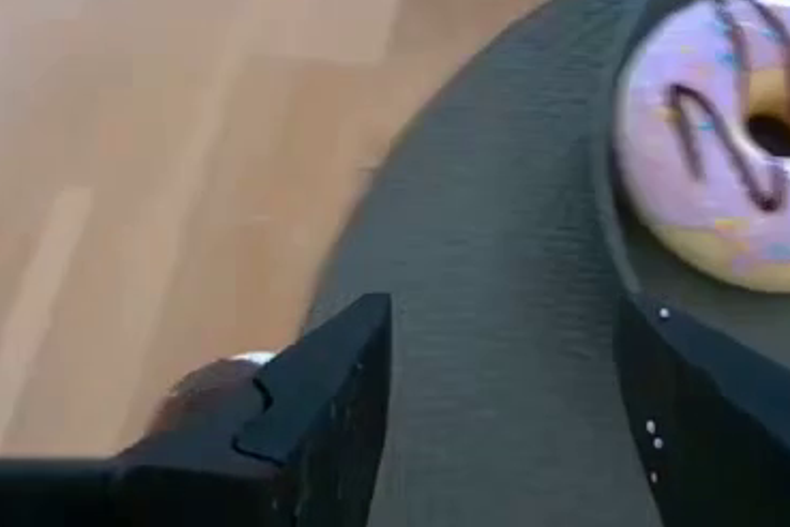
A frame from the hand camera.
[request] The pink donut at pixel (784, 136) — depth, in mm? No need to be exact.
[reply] 176 mm
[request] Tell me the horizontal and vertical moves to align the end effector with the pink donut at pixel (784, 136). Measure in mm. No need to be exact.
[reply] right 75 mm, up 12 mm
